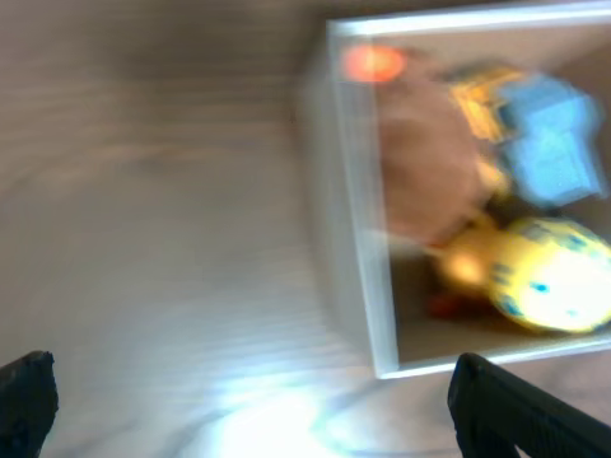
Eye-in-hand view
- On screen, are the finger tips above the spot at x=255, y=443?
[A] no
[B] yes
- B
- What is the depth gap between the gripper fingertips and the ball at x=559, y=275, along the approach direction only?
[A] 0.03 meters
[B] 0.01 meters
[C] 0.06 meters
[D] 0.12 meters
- D
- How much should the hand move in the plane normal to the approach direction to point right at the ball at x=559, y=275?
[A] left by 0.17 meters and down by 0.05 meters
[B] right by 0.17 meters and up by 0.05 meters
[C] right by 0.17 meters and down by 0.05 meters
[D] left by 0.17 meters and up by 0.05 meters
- C
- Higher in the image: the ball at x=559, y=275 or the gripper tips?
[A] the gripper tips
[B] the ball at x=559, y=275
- B
